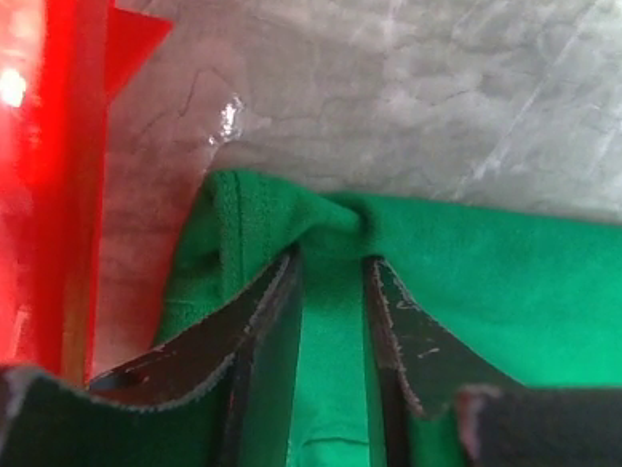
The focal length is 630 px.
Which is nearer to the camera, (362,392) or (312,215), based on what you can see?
(312,215)

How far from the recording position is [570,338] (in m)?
0.162

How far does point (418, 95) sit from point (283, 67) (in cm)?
2.9

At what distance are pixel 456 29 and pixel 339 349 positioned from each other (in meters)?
0.086

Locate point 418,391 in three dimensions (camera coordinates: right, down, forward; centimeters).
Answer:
(1.2, 1.8, 7.2)

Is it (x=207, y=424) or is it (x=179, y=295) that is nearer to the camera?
(x=207, y=424)

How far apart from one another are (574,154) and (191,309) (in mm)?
98

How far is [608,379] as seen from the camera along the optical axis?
169 millimetres

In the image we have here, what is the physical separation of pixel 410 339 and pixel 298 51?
68mm

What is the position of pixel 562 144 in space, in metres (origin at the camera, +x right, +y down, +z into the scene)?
(0.057, -0.020, 0.138)

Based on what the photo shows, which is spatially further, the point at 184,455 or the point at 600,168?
the point at 600,168

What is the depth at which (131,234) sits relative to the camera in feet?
0.506

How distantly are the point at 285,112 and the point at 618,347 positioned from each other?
4.25 inches

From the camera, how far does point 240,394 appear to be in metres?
0.080

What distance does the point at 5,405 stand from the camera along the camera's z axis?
0.035 meters

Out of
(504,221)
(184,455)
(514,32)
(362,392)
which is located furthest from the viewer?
(362,392)

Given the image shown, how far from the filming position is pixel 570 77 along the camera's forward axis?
0.425ft

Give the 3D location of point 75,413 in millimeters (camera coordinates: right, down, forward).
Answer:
(-15, 12, 42)

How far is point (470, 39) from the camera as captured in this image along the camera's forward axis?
0.414ft

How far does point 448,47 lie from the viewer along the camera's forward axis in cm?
12.7

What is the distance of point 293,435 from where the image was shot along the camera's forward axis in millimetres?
180

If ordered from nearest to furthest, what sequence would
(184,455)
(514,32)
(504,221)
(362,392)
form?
(184,455), (514,32), (504,221), (362,392)

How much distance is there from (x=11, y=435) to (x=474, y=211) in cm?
12.4
